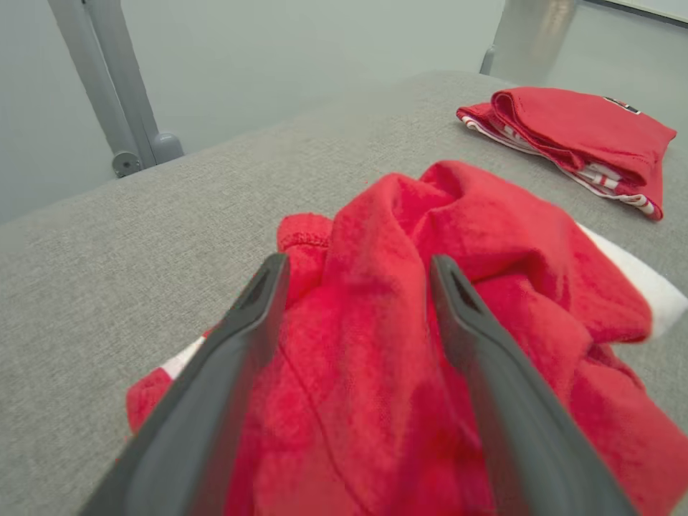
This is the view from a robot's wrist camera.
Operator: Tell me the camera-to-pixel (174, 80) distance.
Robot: 49.5cm.
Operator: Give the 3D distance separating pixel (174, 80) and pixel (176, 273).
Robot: 44.0cm.
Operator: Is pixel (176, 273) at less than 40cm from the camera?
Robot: Yes.
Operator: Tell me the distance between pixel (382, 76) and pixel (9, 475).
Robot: 84.9cm.
